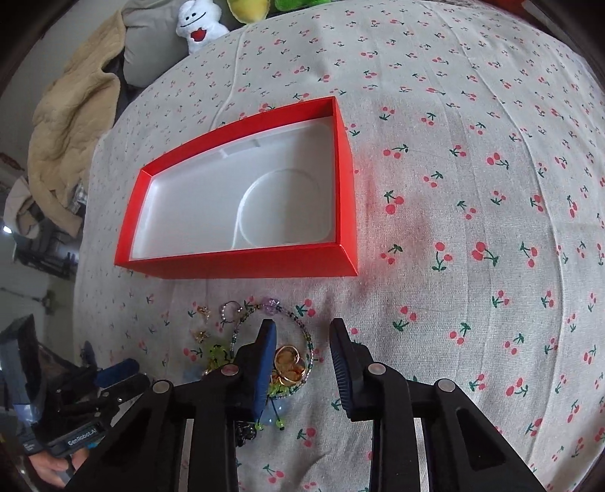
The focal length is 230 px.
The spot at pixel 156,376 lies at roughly 6.7 in from the camera.
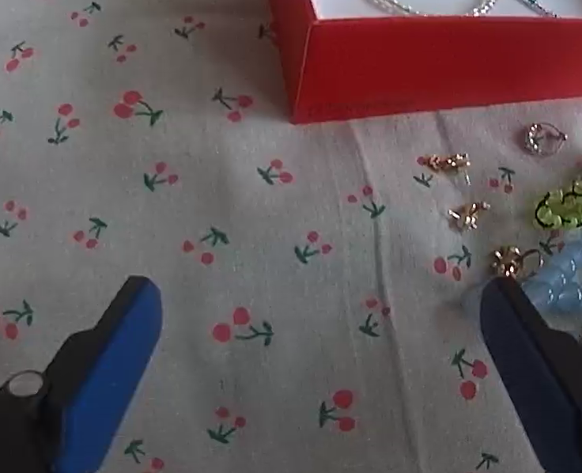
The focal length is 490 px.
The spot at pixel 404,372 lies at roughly 6.0 in from the camera.
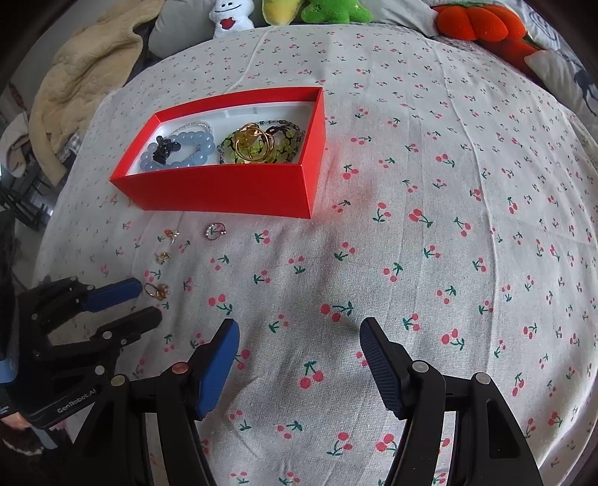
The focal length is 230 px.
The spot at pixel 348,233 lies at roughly 5.9 in from the camera.
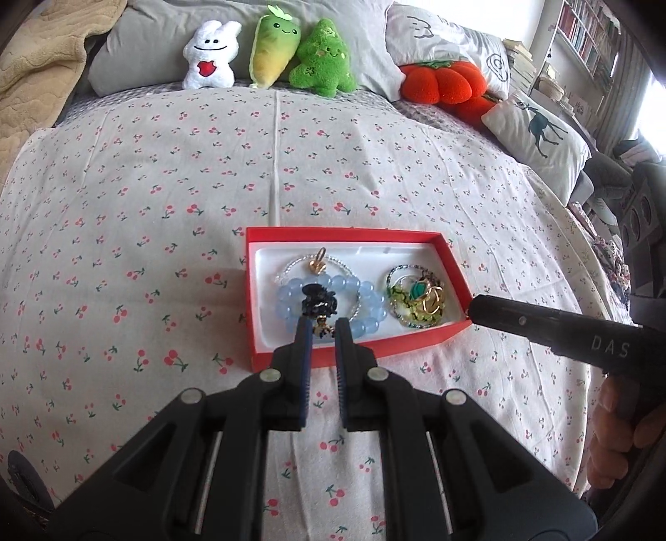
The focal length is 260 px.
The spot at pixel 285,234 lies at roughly 7.4 in from the camera.
